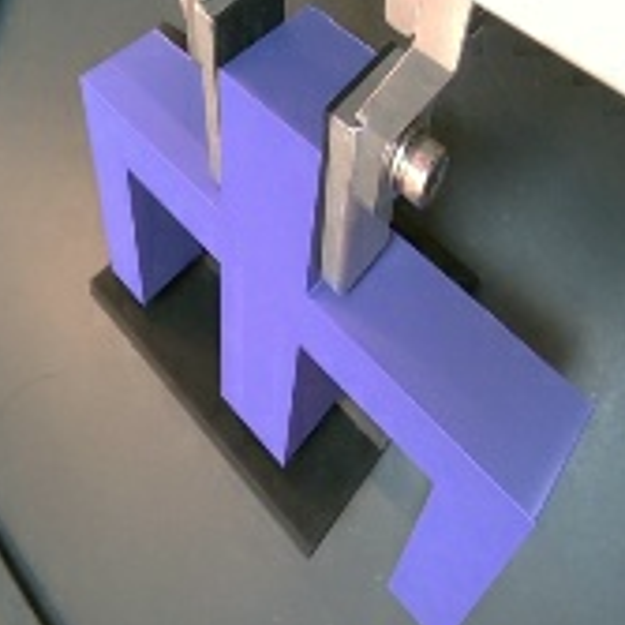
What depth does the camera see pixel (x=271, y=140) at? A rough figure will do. 13 cm
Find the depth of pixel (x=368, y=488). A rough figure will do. 23 cm
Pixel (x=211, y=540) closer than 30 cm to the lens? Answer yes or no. yes
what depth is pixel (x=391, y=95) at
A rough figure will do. 11 cm
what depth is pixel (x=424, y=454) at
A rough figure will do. 14 cm
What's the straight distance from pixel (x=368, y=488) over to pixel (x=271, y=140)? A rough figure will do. 13 cm
